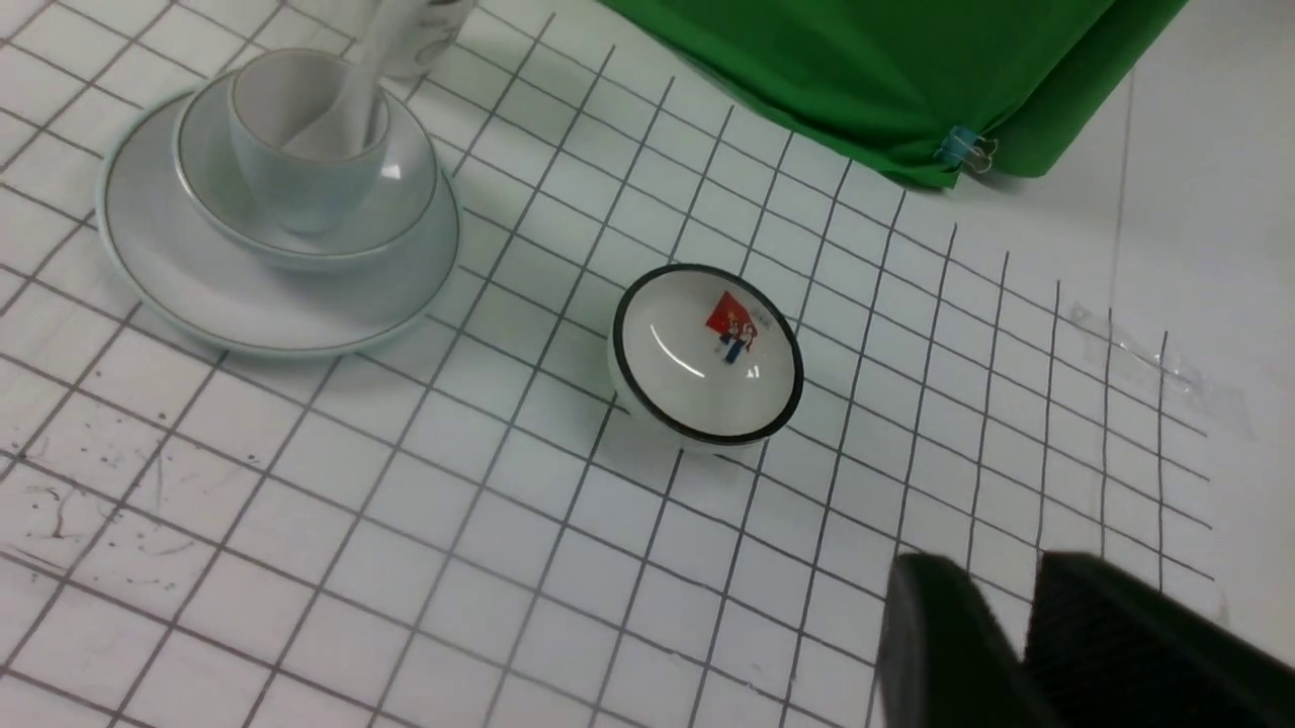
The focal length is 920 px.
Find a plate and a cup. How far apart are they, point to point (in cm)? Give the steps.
Plate: at (271, 311), depth ≈ 47.4 cm
Cup: at (308, 188), depth ≈ 44.4 cm
Gap in the image plane ≈ 6.5 cm
Depth gap = 47.4 − 44.4 = 3.0 cm
Total distance = √(gap in the image plane² + depth gap²) = √(6.5² + 3.0²) = 7.2 cm
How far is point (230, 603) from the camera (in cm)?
41.2
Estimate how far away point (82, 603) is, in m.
0.39
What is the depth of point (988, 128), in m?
0.69
